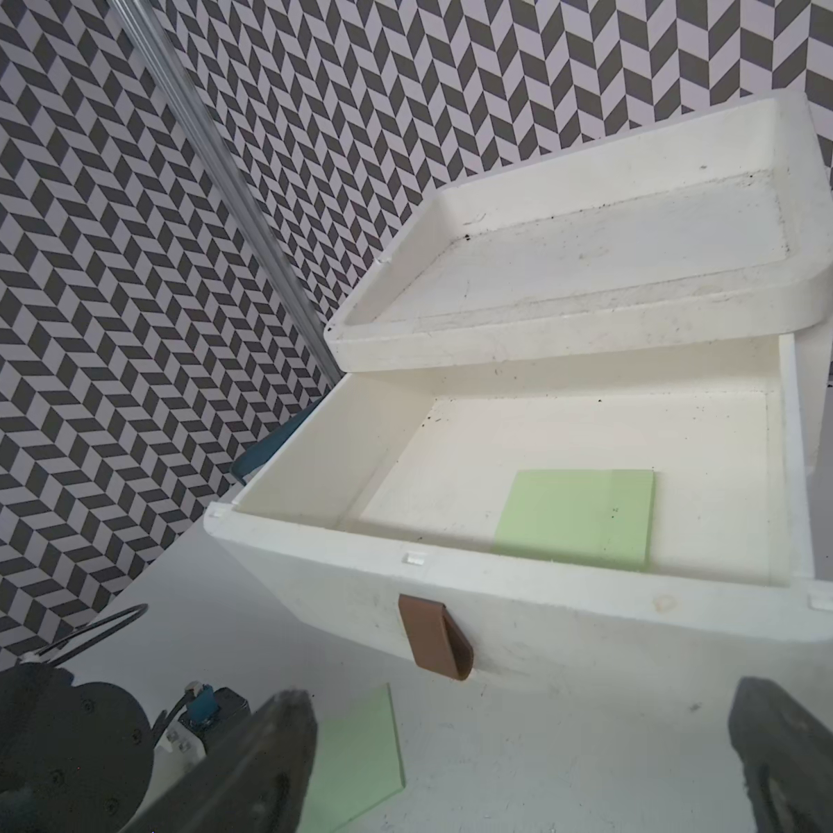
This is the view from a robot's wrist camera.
how much distance between gripper fingers and the green sticky note at <576, 516>
Use centimeters. 14.7
